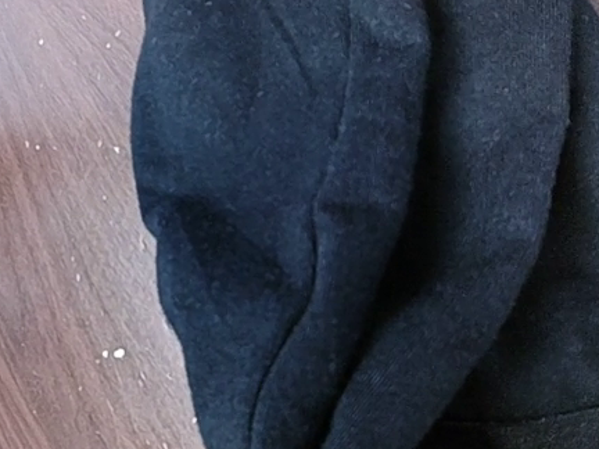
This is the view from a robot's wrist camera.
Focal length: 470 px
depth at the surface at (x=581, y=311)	6.9 centimeters.
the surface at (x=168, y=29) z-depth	10.1 centimeters.
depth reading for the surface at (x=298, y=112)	8.6 centimeters.
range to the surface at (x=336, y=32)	8.5 centimeters.
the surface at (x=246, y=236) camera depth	8.7 centimeters.
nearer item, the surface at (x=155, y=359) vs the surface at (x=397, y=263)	The surface at (x=397, y=263).
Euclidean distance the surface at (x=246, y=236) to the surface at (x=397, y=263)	2.9 centimeters.
